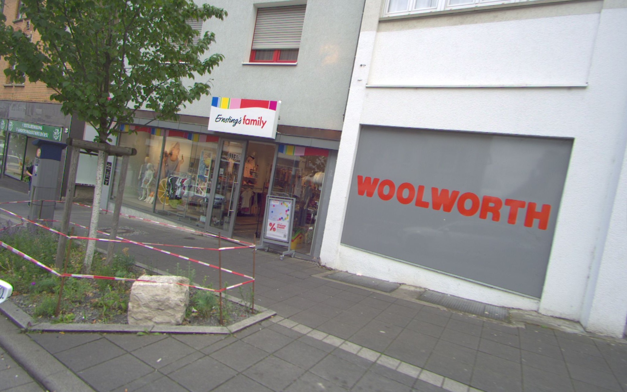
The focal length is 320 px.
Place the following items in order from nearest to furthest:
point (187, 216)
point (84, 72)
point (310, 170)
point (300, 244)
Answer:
1. point (84, 72)
2. point (300, 244)
3. point (187, 216)
4. point (310, 170)

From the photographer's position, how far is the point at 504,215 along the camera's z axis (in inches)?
209

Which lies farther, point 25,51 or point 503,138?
point 503,138

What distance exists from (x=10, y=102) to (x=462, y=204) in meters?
21.1

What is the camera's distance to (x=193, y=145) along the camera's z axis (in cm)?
1071

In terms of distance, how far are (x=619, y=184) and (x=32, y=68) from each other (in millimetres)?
7437

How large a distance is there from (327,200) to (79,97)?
4.63 m

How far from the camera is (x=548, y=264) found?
4.99m

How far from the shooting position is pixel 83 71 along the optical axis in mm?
3852

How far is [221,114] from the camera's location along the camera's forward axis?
312 inches

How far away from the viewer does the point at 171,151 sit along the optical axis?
11.1 m

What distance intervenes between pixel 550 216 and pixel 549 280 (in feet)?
3.09

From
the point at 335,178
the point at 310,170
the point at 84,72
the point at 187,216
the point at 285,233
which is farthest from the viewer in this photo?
the point at 310,170

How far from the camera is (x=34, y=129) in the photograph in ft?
47.2

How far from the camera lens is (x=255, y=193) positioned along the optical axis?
11.3 metres

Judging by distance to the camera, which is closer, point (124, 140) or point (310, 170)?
point (124, 140)

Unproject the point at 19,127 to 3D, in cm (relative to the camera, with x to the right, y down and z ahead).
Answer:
(-1395, -353, 1523)

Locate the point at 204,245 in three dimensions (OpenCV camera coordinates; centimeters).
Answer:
(-262, 93, 766)

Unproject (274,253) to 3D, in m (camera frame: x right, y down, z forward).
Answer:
(-0.94, 1.11, 7.55)

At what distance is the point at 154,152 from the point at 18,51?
8322mm

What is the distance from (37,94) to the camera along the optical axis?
1454 centimetres

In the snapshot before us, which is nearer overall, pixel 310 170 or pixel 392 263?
pixel 392 263

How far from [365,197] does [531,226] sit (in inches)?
112
